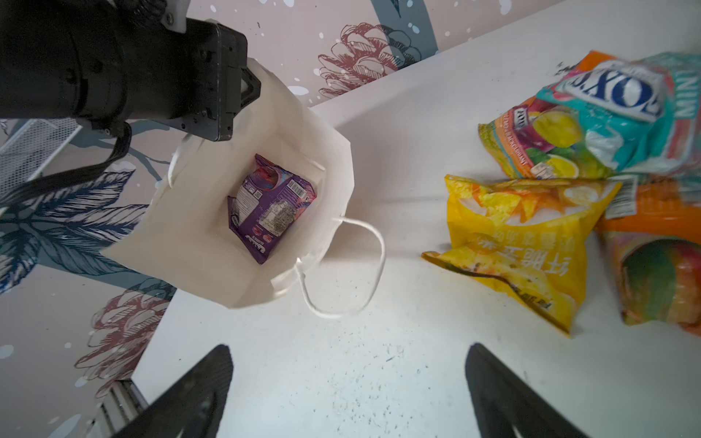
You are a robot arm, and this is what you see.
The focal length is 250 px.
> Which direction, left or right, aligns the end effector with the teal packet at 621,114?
right
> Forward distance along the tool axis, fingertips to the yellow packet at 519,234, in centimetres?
roughly 11.6 centimetres
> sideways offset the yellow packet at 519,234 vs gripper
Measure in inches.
right: 5.7 inches
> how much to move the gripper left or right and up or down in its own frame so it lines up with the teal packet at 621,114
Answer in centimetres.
right: 20.6 centimetres and up: 6.8 centimetres
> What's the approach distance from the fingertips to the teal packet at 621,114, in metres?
roughly 0.132 metres
